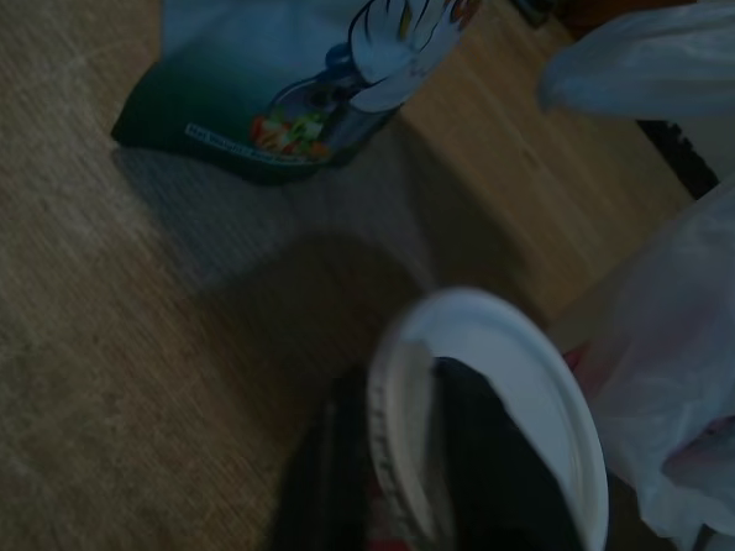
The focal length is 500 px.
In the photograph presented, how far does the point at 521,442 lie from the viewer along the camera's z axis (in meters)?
0.079

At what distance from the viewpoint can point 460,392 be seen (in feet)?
0.288

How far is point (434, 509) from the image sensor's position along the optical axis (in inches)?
3.31

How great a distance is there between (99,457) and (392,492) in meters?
0.098

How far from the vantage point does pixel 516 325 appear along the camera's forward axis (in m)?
0.137

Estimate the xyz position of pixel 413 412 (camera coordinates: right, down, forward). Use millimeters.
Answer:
(8, 25, 90)

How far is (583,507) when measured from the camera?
0.119 metres

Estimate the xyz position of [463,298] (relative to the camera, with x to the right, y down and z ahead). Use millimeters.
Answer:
(24, 6, 125)

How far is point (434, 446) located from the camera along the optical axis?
0.086m

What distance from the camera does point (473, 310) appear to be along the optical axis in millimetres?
125

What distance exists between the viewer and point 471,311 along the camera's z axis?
0.124 metres

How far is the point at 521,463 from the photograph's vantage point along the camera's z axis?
0.075 metres

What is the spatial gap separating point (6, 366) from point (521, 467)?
0.137 m

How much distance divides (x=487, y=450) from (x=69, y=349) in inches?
5.06

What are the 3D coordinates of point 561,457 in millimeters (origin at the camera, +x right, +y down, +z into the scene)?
(49, 46, 126)
